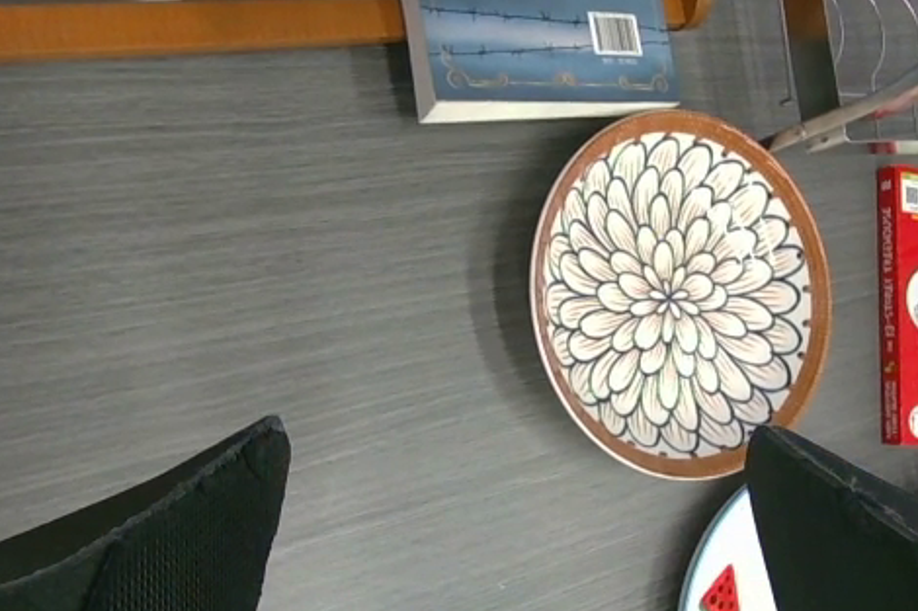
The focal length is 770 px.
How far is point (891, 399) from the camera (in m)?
0.529
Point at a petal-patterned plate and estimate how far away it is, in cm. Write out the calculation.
Pixel: (680, 278)
Edges: (680, 112), (680, 477)
Size in the image = 477 − 112 = 365 px
True size ≈ 20.3 cm
Distance from the camera = focal length × true size / size in the image = 770 × 20.3 / 365 = 42.8 cm
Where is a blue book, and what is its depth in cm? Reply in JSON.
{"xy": [506, 47], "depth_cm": 37.2}
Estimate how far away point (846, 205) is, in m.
0.532
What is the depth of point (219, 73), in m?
0.355
